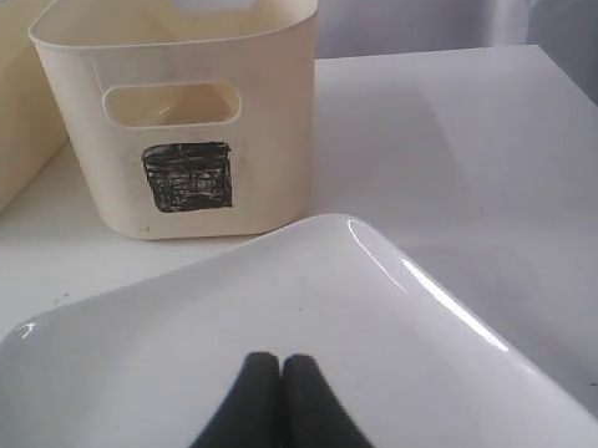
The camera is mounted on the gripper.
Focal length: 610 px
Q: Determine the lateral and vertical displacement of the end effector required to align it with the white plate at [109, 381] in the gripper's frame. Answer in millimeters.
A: Move the gripper 86 mm to the left and 116 mm down.
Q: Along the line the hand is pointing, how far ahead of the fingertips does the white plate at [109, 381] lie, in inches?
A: 7.0 in along the approach axis.
